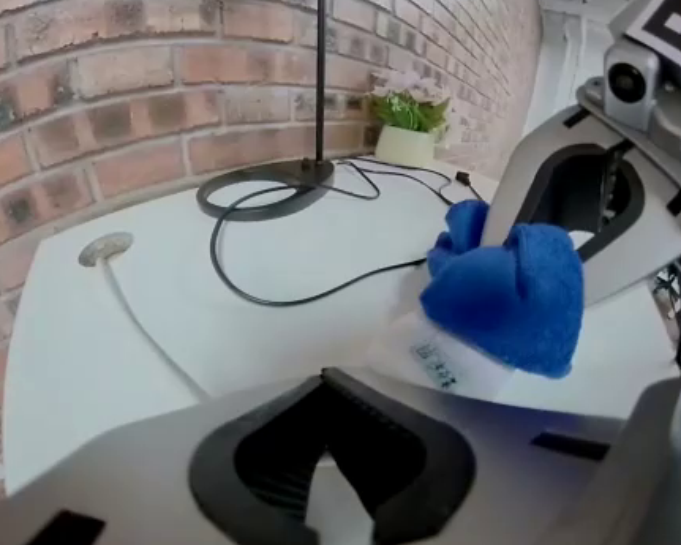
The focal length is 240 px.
Query: How far off is the cloth from whoever took this picture? Round it.
Result: About 0.08 m.
Query: The spot at (125,209) — depth? Round it.
Result: About 0.22 m.
Query: What's the depth of the spot at (120,406) in this frame? Round it.
Result: About 0.08 m.
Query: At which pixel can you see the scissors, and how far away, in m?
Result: This photo doesn't show any scissors.
